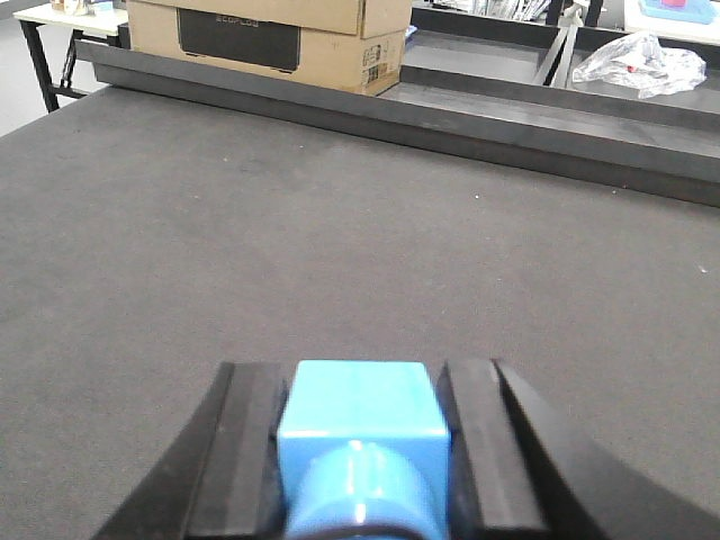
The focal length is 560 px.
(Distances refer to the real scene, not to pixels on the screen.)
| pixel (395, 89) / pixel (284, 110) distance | 0.268 metres |
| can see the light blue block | Yes |
